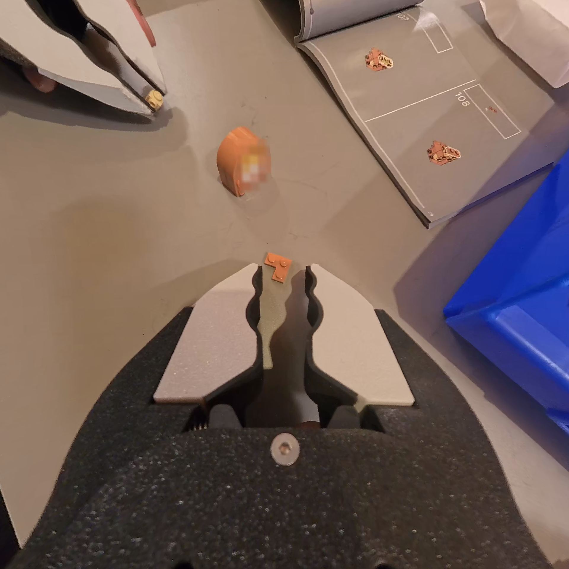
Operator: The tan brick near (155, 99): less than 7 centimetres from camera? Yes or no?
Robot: no
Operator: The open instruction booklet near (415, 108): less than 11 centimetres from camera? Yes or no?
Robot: no
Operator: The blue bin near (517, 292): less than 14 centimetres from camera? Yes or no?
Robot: yes
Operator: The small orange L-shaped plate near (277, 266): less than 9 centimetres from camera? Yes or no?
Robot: no
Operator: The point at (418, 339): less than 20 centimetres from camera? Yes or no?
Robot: yes
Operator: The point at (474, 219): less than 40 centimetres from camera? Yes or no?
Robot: yes
